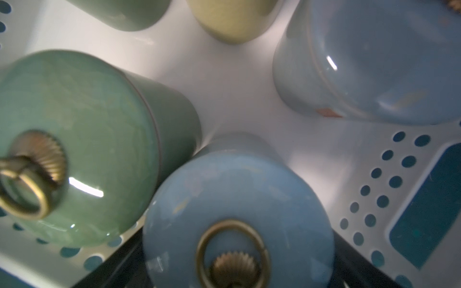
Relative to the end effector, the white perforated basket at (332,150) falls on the right.
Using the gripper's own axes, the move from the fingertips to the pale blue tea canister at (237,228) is 0.2 cm to the right, 3.9 cm up and 2.7 cm back.
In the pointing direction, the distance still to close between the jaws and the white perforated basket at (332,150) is 6.4 cm.
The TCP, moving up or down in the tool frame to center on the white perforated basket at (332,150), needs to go 1.3 cm up.
